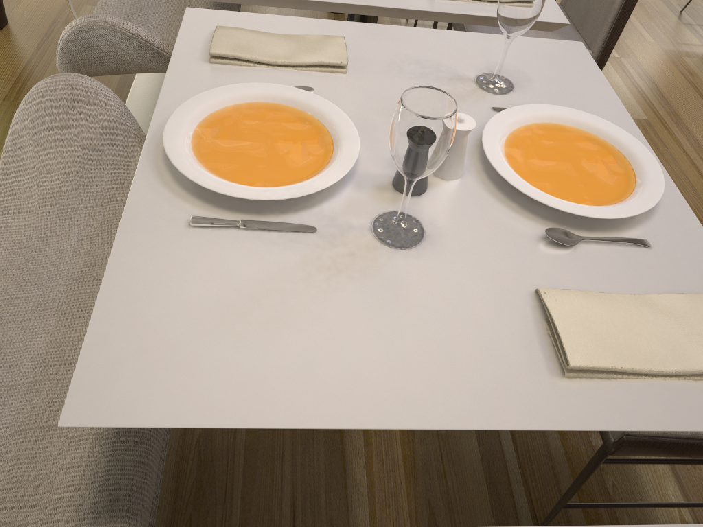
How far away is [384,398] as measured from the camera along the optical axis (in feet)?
2.38

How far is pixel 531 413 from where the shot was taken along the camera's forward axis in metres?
0.73

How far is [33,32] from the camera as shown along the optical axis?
104 inches

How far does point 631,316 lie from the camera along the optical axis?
848mm

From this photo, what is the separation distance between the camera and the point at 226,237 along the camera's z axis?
879 mm

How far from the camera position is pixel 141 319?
762 mm

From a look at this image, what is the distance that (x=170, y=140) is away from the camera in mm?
967

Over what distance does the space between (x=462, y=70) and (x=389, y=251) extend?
23.1 inches

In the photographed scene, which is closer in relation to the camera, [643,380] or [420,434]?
[643,380]

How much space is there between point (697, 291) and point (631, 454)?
0.35m

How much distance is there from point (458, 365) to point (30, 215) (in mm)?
955

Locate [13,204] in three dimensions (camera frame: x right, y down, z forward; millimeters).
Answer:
(-704, -69, 1266)

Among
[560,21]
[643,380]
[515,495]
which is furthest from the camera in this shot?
[560,21]

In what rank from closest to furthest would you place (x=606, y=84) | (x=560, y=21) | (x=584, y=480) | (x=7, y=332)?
(x=7, y=332) → (x=584, y=480) → (x=606, y=84) → (x=560, y=21)

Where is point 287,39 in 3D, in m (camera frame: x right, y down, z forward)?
(-0.14, -0.42, 1.29)

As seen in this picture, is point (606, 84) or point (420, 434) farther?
point (420, 434)

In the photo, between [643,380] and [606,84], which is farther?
[606,84]

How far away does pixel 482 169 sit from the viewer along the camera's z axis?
106 centimetres

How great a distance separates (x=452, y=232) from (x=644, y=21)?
10.6 feet

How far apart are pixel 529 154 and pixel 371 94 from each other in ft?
1.08

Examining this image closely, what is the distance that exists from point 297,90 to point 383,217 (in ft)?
1.07

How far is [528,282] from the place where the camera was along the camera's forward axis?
885 mm

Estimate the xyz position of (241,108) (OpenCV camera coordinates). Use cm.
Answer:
(-19, -23, 108)
